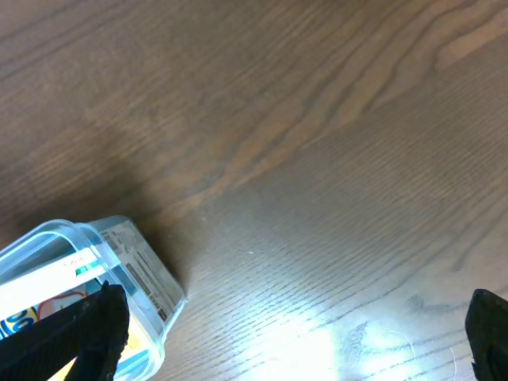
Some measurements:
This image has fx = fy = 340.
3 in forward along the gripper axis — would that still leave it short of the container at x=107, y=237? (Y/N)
Y

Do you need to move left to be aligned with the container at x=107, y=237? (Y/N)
Y

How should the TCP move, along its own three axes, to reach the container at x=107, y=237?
6.1 in to the left, then 3.1 in down, then 6.4 in forward

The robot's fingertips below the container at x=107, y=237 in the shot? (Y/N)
Y

